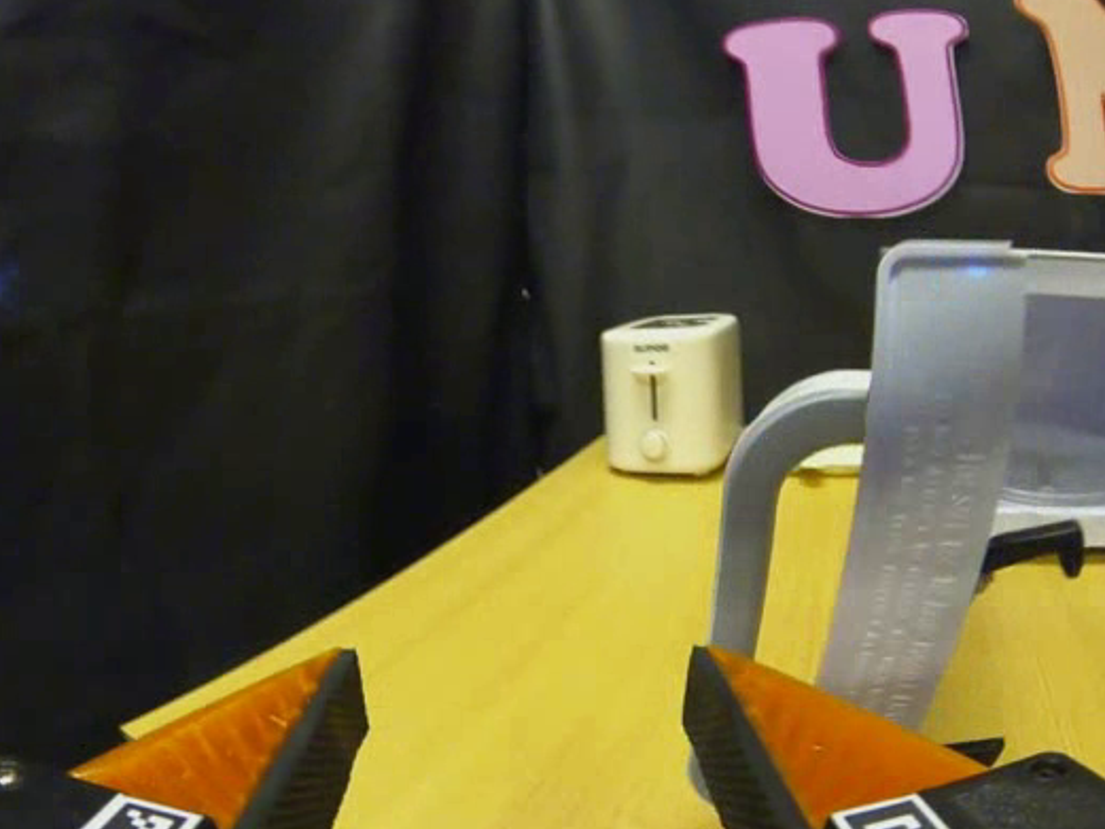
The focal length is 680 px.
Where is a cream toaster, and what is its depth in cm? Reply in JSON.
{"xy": [671, 393], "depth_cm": 65.3}
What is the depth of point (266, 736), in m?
0.10
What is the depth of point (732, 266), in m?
0.83
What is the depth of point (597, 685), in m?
0.32
